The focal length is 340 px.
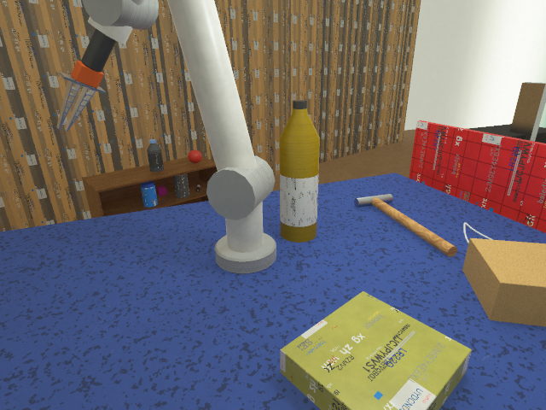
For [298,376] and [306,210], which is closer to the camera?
[298,376]

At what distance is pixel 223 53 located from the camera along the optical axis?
0.573m

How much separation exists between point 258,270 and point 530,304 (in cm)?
44.8

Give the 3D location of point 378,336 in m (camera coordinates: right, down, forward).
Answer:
(0.142, 0.176, 0.456)

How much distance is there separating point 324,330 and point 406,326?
11.5 cm

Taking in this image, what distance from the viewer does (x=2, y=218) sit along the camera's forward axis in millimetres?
2321

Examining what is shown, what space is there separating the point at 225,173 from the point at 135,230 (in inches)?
15.19

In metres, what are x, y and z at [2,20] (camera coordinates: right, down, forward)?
(-1.635, -1.110, 2.044)

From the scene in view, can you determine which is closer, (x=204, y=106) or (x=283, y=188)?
(x=204, y=106)

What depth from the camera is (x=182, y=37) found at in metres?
0.556

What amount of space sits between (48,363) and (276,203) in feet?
2.171

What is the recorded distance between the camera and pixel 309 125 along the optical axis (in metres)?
0.704

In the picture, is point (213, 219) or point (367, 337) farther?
point (213, 219)

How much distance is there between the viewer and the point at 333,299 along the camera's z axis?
23.34 inches

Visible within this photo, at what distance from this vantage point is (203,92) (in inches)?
22.71

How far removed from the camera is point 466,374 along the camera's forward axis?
1.464 ft

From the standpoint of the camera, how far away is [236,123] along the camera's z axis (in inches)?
23.57
